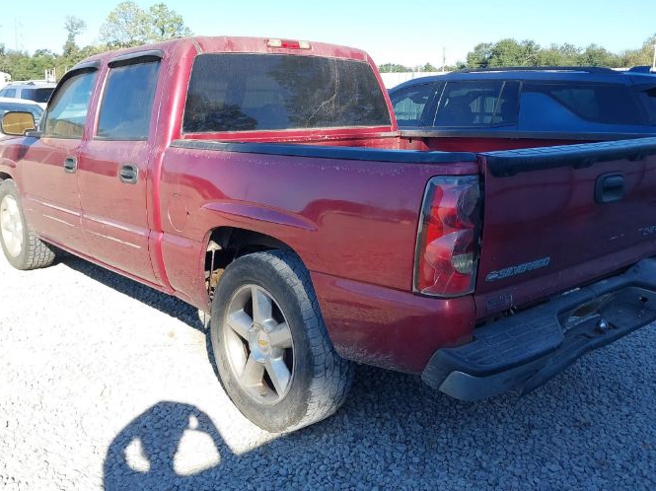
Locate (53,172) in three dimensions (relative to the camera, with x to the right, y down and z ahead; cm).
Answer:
(-207, -56, 461)

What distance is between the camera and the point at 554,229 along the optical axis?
2.58 metres

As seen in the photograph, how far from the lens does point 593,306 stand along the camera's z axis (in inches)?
117

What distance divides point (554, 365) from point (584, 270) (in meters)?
0.47

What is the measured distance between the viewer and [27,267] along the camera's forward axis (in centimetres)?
565

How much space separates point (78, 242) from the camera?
177 inches

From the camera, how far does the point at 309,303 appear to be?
9.06 ft

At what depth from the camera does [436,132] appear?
4497mm

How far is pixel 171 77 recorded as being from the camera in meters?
3.50

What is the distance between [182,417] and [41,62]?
250ft

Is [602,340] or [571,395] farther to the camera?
[571,395]

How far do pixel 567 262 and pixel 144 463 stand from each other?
211cm

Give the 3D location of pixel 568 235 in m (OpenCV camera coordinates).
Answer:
(1.02, -0.04, 2.66)

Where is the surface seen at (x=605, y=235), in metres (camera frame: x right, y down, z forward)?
(1.27, -0.05, 2.88)

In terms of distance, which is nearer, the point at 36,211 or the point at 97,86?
the point at 97,86

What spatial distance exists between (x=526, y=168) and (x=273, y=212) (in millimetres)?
1102

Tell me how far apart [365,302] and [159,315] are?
260 cm

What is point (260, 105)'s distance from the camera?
3.85m

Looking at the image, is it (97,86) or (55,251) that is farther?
(55,251)

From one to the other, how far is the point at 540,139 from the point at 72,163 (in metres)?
3.13

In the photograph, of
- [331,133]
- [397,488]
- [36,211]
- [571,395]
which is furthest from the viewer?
[36,211]

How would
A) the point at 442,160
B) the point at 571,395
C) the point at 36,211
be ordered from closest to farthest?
the point at 442,160 → the point at 571,395 → the point at 36,211

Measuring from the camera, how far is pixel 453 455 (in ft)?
9.69
